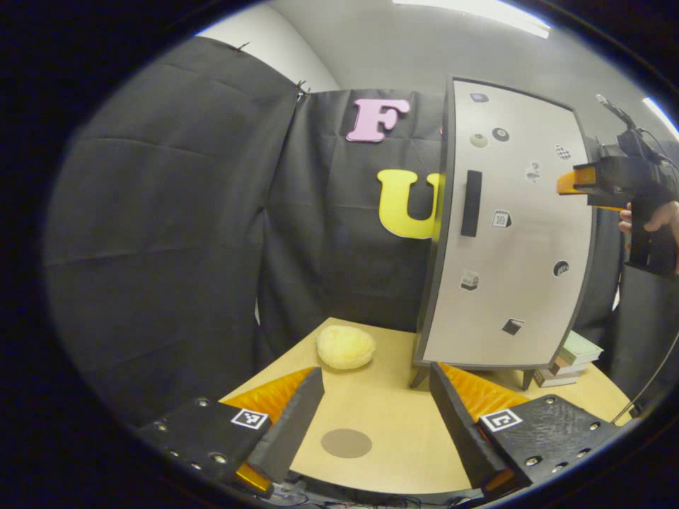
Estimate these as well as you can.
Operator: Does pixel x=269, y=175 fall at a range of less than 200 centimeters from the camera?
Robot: Yes
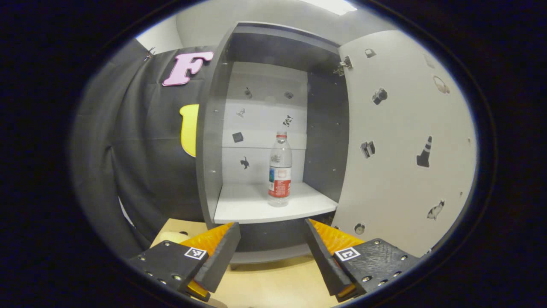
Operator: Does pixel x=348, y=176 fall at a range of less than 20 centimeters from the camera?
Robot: No
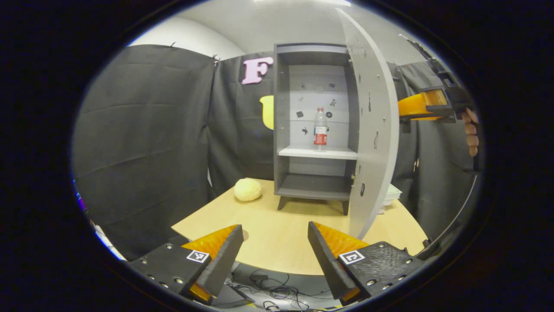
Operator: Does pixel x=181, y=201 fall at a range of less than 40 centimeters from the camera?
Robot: No
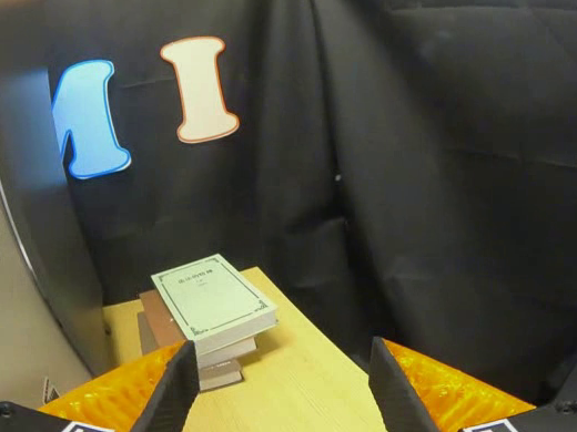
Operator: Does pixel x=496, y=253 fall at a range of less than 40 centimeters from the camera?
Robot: No
